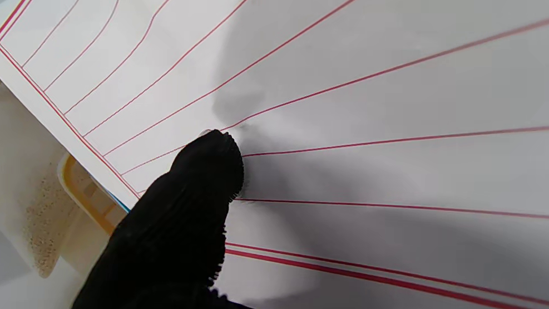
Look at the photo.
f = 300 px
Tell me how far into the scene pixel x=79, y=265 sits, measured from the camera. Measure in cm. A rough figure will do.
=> Close to 39 centimeters.
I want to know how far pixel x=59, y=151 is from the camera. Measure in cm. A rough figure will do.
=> Pixel x=59, y=151 sits about 42 centimeters away.
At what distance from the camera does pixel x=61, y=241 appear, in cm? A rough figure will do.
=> Its depth is about 39 centimeters.
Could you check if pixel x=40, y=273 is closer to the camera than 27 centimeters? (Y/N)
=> N.
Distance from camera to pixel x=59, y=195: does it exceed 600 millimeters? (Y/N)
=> N.
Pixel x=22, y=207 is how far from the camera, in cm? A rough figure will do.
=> About 37 centimeters from the camera.
